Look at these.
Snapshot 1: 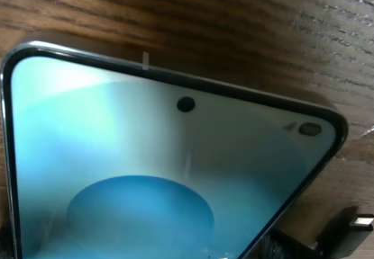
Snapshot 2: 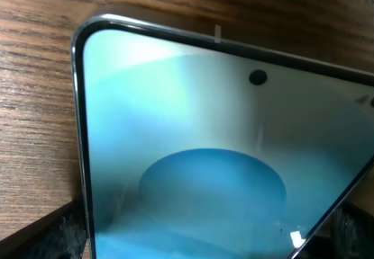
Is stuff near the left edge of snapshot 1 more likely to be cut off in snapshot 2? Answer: no
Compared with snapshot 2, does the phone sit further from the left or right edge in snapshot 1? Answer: right
